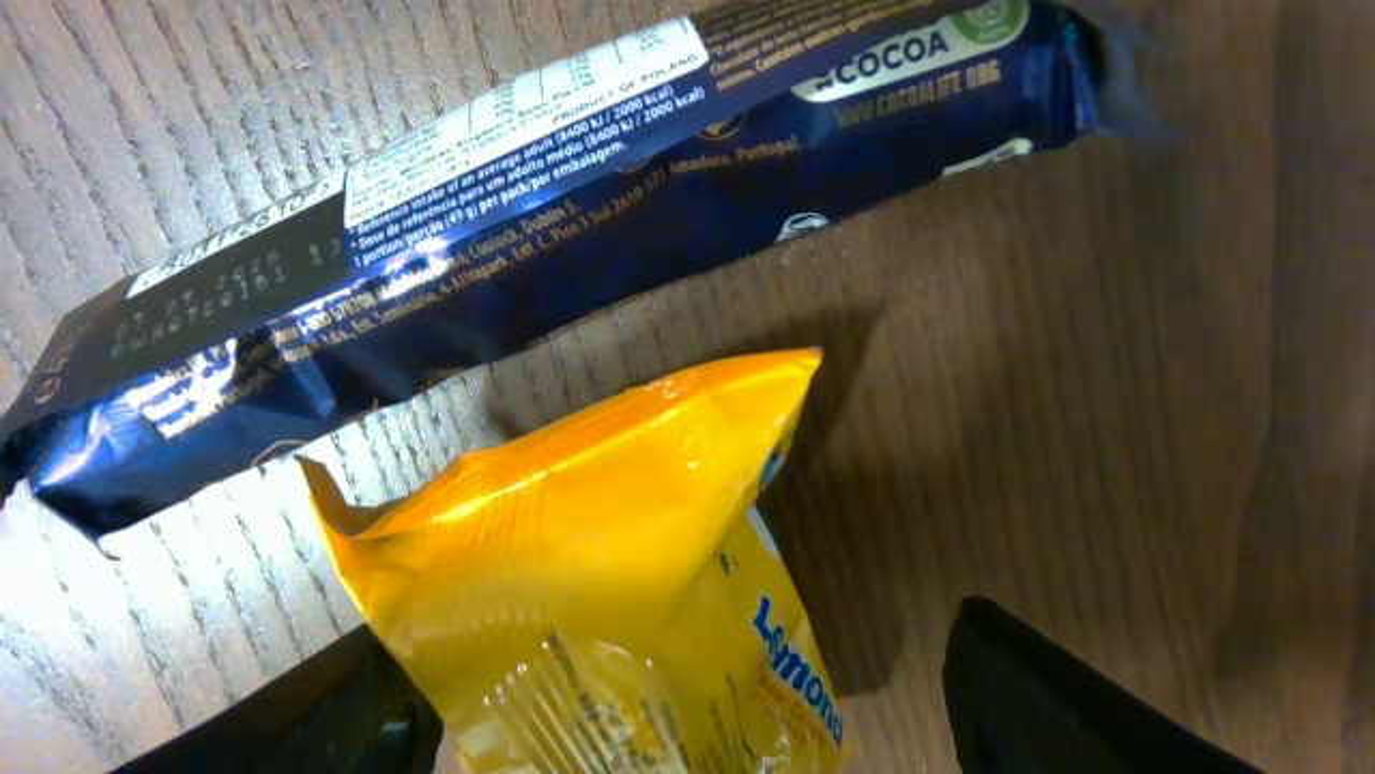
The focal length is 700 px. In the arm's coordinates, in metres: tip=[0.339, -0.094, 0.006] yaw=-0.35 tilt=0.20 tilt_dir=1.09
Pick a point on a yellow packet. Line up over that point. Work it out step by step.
Yellow packet: pixel (570, 583)
Where the gripper would land: (685, 635)
Offset right in the picture ≈ -0.013 m
Offset up in the picture ≈ 0.018 m
Picture right, in the arm's axes = (cos(yaw), sin(yaw)) = (cos(-0.35), sin(-0.35)) = (0.939, -0.343)
Picture up, in the arm's axes = (-sin(yaw), cos(yaw)) = (0.343, 0.939)
Move = offset right × picture right + offset up × picture up = -0.013 × (0.939, -0.343) + 0.018 × (0.343, 0.939) = (-0.006, 0.021) m
Target = tip + move = (0.339, -0.094) + (-0.006, 0.021) = (0.333, -0.073) m
Length of the move = √((-0.006)² + 0.021²) = 0.022 m
Lined up before the move (within 0.02 m)? 0.022 ≥ 0.02, so no
